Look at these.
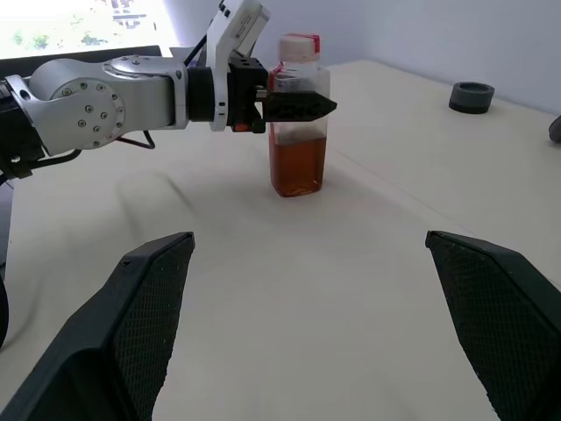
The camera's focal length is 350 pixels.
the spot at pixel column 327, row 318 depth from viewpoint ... 0.256 m.
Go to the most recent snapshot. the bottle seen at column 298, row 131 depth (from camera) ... 0.338 m.
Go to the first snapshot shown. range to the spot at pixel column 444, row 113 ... 0.576 m.
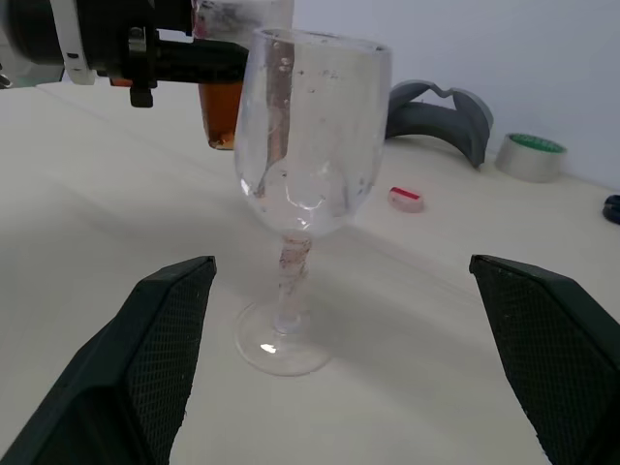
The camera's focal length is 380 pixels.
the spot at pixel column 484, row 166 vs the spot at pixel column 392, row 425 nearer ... The spot at pixel column 392, row 425.
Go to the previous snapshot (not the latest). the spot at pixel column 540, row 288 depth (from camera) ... 0.066 m.
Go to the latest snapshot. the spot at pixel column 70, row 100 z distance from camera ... 0.578 m.
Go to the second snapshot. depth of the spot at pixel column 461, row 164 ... 0.557 m.
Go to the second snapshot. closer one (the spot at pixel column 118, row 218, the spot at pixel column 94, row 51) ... The spot at pixel column 94, row 51.
